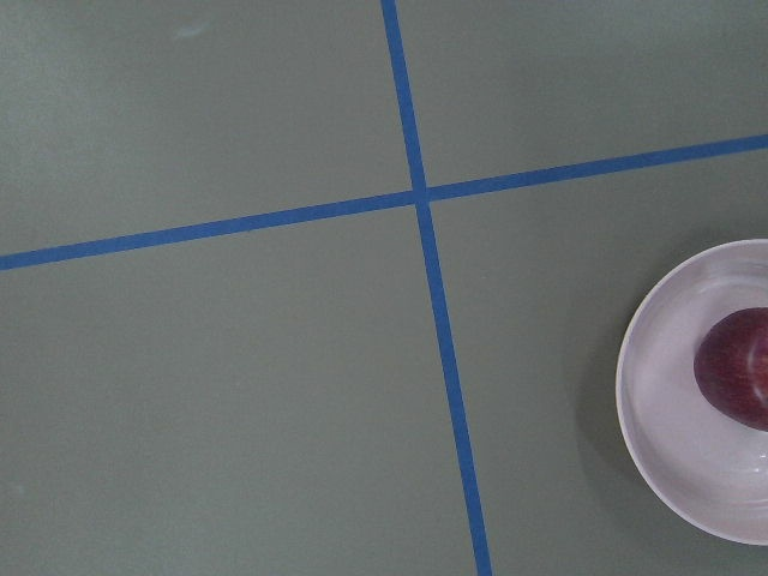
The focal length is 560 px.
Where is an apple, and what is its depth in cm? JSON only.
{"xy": [732, 354], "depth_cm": 34.0}
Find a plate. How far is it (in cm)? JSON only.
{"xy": [700, 459], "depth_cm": 38.0}
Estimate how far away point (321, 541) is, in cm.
38.1
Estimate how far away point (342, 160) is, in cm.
39.3
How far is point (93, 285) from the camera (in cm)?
38.6
